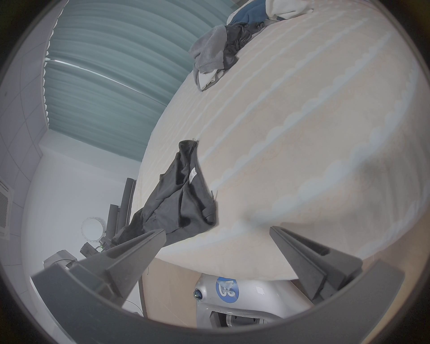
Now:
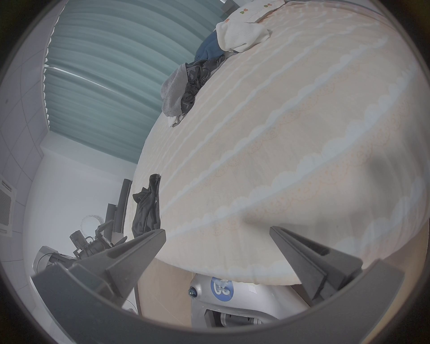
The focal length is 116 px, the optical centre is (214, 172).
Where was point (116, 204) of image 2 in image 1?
[119, 205]
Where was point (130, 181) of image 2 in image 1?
[134, 180]
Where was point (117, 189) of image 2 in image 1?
[120, 189]
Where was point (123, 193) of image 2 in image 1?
[127, 193]
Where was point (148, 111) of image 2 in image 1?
[155, 105]
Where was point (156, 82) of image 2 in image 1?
[165, 72]
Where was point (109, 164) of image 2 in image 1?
[111, 162]
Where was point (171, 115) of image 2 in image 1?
[210, 68]
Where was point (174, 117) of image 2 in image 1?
[212, 73]
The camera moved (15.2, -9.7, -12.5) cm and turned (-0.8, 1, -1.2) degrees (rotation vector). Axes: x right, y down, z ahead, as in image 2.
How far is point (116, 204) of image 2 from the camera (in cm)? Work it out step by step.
Same point in image 1: (119, 205)
Lens distortion: too large to triangulate
Depth by eye ≈ 202.9 cm
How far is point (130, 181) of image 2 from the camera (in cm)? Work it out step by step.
Same point in image 1: (134, 180)
Lens distortion: too large to triangulate
Depth by eye ≈ 235.7 cm
